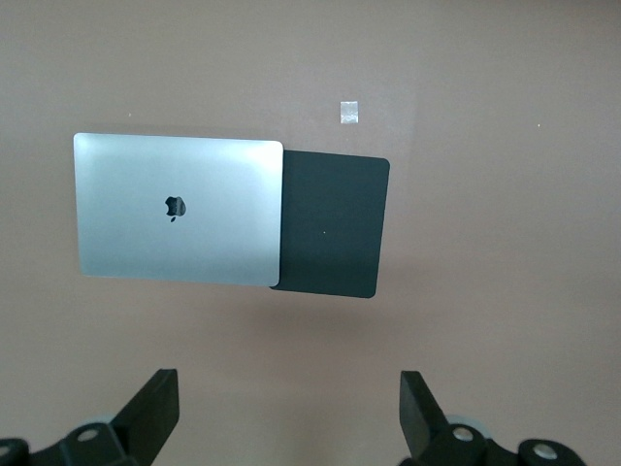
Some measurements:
Does point (x=515, y=101) lie farther from the camera than point (x=26, y=335)? Return a boolean.
=> False
Where along the depth axis is point (x=515, y=449), counting from the camera? Tell me briefly.
=> Approximately 0.567 m.
Give me the depth of point (x=366, y=236). Tell me briefly.
=> Roughly 0.550 m.
How far back from the lens is point (x=164, y=115)? Tell me briefly.
=> Depth: 0.534 m.
